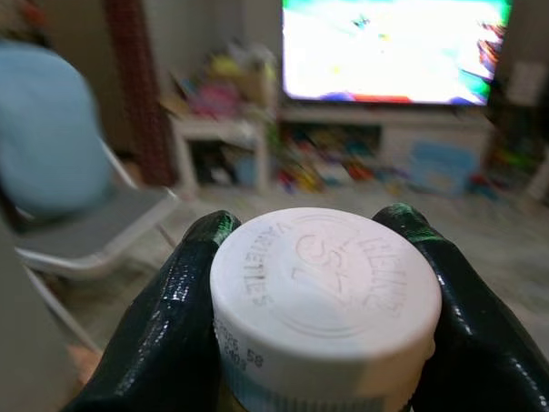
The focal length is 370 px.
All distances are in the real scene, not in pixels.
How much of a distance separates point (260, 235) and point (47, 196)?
1.033 meters

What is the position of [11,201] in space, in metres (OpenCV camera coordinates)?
(-0.655, -0.011, 0.912)

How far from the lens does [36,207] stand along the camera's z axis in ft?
3.035

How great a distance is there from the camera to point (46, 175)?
0.927 metres

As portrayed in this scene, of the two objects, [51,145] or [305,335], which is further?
[51,145]

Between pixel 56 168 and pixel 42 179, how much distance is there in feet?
0.146

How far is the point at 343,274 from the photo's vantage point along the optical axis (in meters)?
0.061

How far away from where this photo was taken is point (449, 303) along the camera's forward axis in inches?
2.36

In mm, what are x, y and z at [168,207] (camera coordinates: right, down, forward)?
(-294, 5, 1019)

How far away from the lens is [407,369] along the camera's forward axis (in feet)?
0.185

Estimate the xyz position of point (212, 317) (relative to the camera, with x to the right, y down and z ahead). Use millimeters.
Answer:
(-10, 19, 62)

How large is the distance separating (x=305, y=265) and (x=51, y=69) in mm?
1170

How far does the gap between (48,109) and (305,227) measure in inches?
42.91

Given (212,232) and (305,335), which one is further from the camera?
(212,232)

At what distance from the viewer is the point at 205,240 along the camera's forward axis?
73 millimetres

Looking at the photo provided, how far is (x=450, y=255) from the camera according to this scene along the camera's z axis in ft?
0.227

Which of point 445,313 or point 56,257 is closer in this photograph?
point 445,313

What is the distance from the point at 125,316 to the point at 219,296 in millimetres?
17

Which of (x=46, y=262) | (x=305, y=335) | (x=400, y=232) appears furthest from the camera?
(x=46, y=262)

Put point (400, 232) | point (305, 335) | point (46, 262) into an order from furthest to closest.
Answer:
point (46, 262)
point (400, 232)
point (305, 335)

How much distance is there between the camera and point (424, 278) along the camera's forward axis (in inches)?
2.41

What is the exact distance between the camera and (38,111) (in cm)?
92.9
